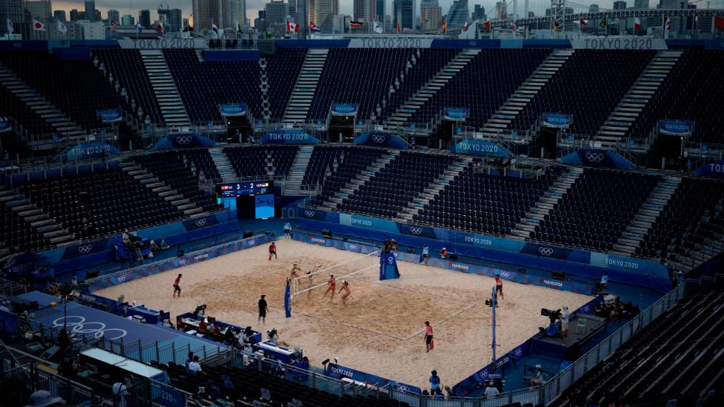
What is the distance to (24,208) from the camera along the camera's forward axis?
4494 cm

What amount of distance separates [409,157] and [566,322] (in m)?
26.0

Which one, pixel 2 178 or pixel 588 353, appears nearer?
pixel 588 353

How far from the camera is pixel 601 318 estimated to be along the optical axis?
32859 millimetres

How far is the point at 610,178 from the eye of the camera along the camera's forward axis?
4768cm

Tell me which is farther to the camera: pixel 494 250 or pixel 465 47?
pixel 465 47

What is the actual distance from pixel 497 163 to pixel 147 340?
30567mm

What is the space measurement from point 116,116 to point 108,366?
124ft

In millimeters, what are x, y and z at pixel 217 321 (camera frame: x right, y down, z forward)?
(-6150, 5034, 32616)

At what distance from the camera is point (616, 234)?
42.6 metres

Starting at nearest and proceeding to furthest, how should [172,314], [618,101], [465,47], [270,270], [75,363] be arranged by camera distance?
[75,363] → [172,314] → [270,270] → [618,101] → [465,47]

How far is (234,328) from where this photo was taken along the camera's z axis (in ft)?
103

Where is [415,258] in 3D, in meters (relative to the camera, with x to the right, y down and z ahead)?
(3.08, 3.12, 43.79)

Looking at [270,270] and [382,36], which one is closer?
[270,270]

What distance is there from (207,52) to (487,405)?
51101 mm

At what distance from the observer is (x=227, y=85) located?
214ft

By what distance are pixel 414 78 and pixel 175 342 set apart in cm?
4074

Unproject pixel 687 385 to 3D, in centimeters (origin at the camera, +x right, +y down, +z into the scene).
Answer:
(975, 545, 2291)

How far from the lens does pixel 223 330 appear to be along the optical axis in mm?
31804

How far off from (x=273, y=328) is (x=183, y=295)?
7.24 m

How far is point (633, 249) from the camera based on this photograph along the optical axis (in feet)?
136

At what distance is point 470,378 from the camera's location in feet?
87.6

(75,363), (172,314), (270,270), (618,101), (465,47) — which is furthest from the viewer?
(465,47)
